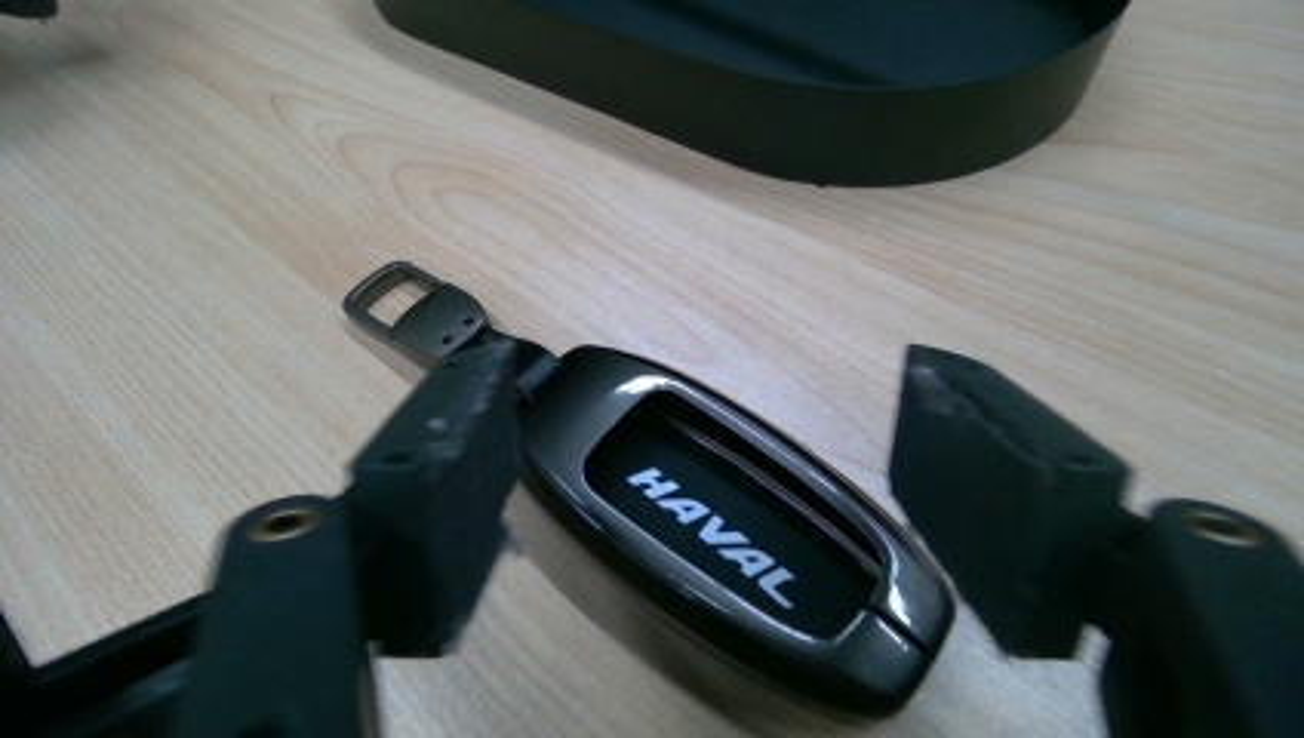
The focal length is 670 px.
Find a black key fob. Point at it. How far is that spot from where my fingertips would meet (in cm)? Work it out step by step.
Where the fingertips would meet: pixel (703, 420), depth ≈ 11.2 cm
Black key fob: pixel (764, 555), depth ≈ 11.2 cm
Ahead = object depth − fingertip depth = 11.2 − 11.2 = 0.0 cm
Right of the fingertips ≈ 1.0 cm
Down from the fingertips ≈ 2.3 cm
Straight-line distance = √(ahead² + right² + down²) = √(0.0² + 1.0² + 2.3²) = 2.5 cm
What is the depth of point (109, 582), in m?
0.135
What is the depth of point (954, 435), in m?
0.084
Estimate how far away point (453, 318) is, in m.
0.161
